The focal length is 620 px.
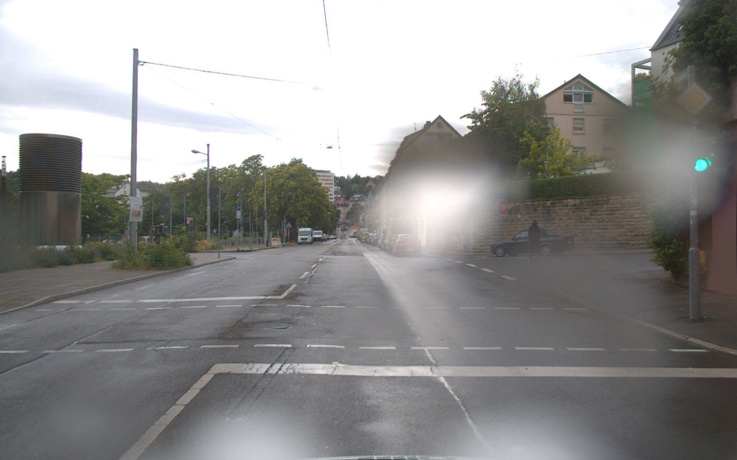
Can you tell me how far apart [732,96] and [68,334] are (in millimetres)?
13080

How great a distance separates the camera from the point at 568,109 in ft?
213

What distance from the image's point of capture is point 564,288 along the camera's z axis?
51.7 ft

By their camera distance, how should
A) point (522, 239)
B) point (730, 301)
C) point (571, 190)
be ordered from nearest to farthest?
point (730, 301), point (522, 239), point (571, 190)

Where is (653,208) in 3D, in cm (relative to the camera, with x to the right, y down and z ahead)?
(674, -41, 1500)

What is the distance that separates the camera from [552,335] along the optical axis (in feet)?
30.6

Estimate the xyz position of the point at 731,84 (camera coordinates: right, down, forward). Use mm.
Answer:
(7283, -2765, 12632)

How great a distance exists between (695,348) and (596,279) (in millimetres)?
8701

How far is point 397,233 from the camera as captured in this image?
150 feet

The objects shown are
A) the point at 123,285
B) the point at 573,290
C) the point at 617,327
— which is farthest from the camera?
the point at 123,285

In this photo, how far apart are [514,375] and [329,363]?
6.94 ft

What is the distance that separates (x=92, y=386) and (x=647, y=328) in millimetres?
8238

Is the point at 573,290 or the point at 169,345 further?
the point at 573,290

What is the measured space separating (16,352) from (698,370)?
8548 millimetres

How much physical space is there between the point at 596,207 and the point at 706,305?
23336 mm

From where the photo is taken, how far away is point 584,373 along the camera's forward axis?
6923 millimetres

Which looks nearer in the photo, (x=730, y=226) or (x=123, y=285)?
(x=730, y=226)

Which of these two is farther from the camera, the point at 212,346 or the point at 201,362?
the point at 212,346

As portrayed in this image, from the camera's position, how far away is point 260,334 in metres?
9.21

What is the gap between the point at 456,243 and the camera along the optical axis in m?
46.0

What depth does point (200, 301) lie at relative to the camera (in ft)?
44.7

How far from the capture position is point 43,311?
41.3 ft

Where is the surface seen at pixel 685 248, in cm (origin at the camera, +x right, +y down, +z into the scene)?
(706, 48, 1408)
